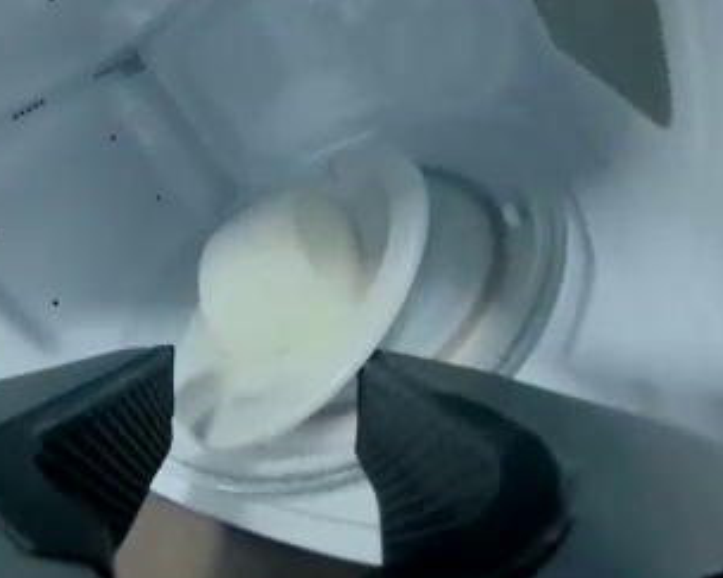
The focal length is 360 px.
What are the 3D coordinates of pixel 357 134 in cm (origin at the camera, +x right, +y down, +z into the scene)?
(0.1, -12.5, 27.7)

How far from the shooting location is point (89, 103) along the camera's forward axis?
0.649 feet

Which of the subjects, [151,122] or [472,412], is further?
[151,122]

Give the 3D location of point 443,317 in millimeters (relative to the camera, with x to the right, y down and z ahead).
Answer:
(30, 11, 138)

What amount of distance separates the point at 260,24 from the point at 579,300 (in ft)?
0.895

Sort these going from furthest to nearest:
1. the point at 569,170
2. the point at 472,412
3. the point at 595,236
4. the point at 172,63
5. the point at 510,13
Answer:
the point at 172,63 > the point at 510,13 > the point at 569,170 > the point at 595,236 > the point at 472,412

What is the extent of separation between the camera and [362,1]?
0.661 ft

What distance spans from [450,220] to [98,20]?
9.84 inches

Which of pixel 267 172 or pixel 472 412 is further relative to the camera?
pixel 267 172

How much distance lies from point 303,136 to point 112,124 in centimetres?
16.6

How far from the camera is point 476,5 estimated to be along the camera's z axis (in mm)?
191

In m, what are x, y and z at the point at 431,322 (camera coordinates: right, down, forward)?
(0.026, 0.012, 0.138)

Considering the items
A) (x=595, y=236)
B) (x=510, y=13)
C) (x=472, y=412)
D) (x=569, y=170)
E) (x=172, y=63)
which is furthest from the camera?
(x=172, y=63)

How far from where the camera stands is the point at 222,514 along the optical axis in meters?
0.117

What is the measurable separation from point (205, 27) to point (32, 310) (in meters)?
0.254

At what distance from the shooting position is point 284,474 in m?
0.120

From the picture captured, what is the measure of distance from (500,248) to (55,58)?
0.278 meters

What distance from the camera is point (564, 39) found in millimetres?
123

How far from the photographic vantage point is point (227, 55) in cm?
23.9

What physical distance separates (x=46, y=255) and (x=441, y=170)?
0.254 m

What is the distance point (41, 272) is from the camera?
175mm

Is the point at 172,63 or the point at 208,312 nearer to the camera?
the point at 208,312

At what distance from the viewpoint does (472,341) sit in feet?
0.419
